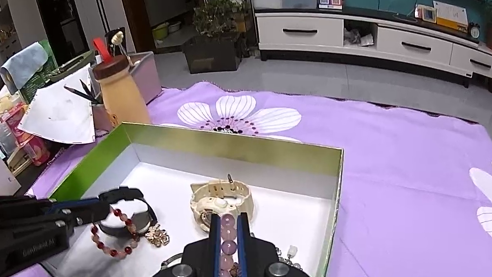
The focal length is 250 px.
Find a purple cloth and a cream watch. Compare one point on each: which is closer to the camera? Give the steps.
Purple cloth: pixel (409, 237), depth: about 20.4 cm
Cream watch: pixel (208, 202), depth: about 23.5 cm
Comparison: 20.4 < 23.5
Closer to the camera: purple cloth
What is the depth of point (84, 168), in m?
0.270
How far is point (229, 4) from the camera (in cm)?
164.8
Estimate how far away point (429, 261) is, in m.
0.177
